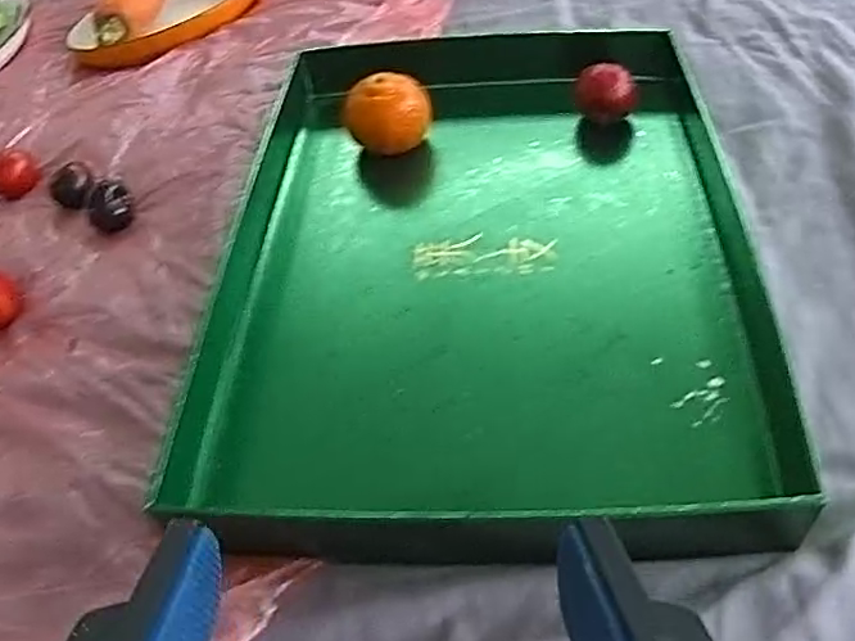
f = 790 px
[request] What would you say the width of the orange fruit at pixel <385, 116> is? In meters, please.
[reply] Around 0.046 m.
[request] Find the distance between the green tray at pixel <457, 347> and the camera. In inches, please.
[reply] Around 12.5 in.
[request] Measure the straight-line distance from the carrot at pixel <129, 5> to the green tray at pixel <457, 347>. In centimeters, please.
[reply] Around 42.8 cm.
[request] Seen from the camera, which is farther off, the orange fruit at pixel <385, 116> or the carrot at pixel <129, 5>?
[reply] The carrot.
